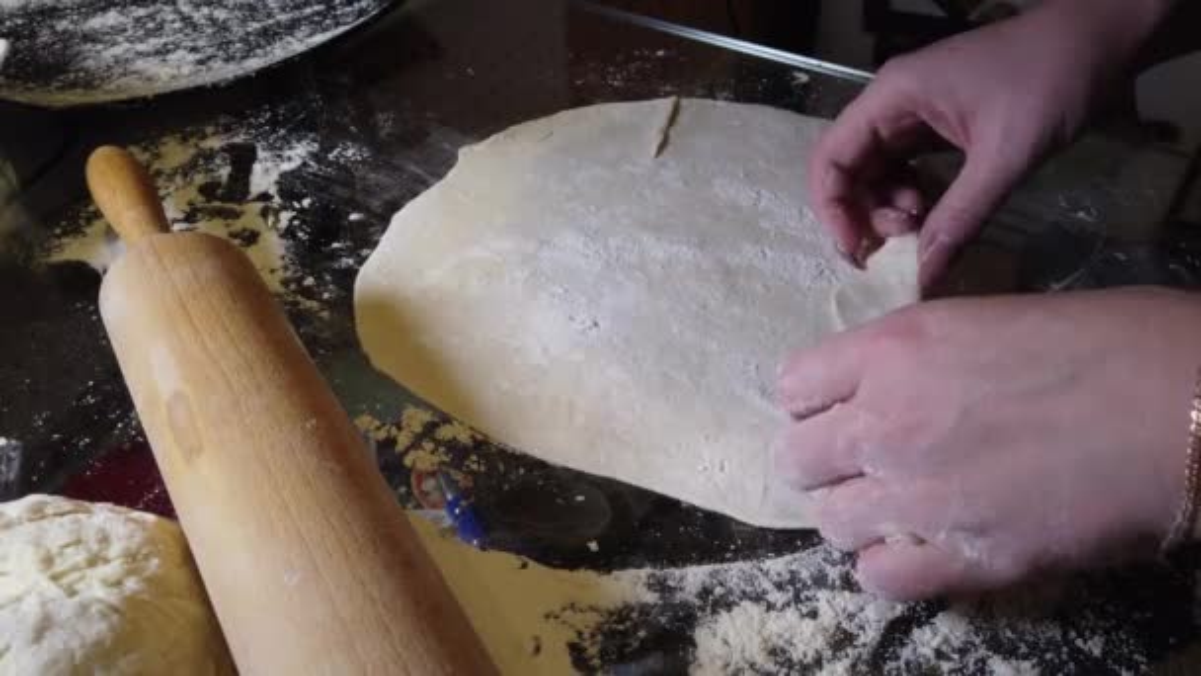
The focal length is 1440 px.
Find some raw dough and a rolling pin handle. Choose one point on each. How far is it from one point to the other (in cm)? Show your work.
Raw dough: at (625, 293), depth ≈ 74.7 cm
Rolling pin handle: at (125, 194), depth ≈ 72.6 cm
Gap across the image ≈ 25.8 cm
Depth gap = 74.7 - 72.6 = 2.1 cm
Distance = √(gap across the image² + depth gap²) = √(25.8² + 2.1²) = 25.9 cm
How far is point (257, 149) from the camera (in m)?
0.87
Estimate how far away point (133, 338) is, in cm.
65.0
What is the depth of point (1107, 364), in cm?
56.0
